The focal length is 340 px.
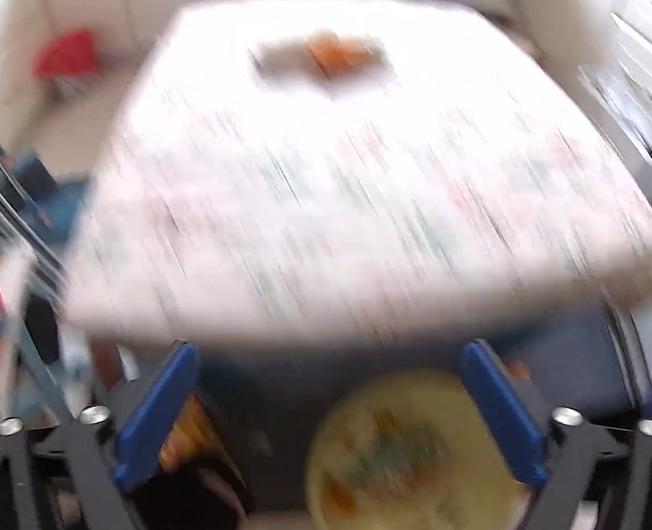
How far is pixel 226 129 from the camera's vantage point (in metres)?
0.249

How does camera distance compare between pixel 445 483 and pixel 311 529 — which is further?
pixel 311 529

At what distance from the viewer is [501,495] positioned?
26.9 cm

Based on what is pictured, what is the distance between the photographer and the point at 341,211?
0.684 ft

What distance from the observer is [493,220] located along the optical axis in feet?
0.687

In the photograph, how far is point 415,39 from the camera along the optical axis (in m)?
0.360

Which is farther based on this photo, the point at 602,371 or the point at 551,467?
the point at 602,371

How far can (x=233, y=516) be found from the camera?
1.082ft

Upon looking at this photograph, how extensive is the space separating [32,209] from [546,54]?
4.990 feet

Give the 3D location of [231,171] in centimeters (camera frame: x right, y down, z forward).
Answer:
(-6.5, -6.4, 22.4)

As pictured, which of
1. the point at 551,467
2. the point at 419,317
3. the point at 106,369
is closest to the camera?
the point at 551,467

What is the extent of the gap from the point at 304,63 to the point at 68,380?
48.2cm

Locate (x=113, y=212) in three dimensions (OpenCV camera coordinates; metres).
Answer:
(-0.146, -0.034, 0.201)

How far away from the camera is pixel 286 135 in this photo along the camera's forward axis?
246mm

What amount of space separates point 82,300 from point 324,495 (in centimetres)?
35.5

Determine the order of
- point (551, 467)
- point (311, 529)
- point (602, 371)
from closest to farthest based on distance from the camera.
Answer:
point (551, 467) → point (311, 529) → point (602, 371)

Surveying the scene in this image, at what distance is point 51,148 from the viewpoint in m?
0.862

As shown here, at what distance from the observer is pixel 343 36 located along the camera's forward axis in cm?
35.2

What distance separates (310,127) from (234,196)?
0.290 ft

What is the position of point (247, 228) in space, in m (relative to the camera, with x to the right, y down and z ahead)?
(-0.047, -0.022, 0.199)

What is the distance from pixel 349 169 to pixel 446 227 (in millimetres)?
76

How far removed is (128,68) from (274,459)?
149.0cm

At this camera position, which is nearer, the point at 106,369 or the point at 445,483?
the point at 445,483
